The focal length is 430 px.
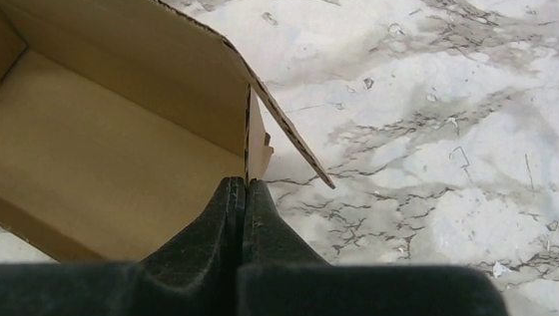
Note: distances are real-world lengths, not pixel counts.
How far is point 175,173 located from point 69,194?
6.3cm

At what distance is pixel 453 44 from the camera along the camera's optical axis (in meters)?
0.290

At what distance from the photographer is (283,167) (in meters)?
0.263

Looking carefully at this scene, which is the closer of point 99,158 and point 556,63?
point 99,158

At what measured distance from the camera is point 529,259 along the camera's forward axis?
10.09 inches

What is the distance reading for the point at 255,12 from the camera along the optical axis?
29.0 centimetres

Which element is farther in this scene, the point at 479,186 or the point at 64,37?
the point at 479,186

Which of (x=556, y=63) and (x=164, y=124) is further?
(x=556, y=63)

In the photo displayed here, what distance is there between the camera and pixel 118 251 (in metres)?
0.247

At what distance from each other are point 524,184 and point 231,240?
235 millimetres

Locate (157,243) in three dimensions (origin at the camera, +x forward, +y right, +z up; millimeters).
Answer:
(249, -71, -49)

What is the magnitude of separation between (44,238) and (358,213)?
180 millimetres

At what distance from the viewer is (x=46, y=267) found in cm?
3.4

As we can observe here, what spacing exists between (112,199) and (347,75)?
165mm

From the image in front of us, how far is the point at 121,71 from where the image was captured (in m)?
0.223

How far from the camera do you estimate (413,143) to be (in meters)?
0.271

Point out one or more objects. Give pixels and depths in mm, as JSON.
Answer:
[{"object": "box", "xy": [87, 142], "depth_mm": 260}]

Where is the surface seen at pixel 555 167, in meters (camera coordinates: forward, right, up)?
(0.271, 0.169, -0.006)
